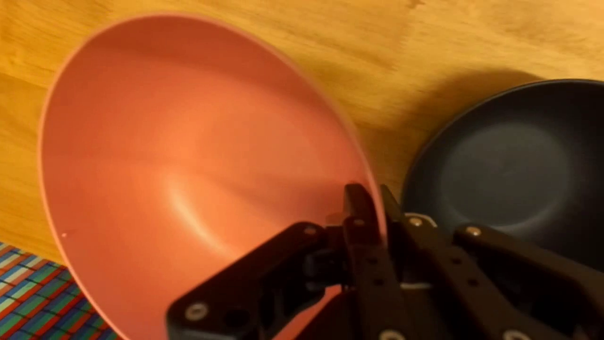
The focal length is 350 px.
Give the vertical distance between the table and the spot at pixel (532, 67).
0.000 m
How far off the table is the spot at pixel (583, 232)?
0.020 m
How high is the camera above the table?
0.293 m
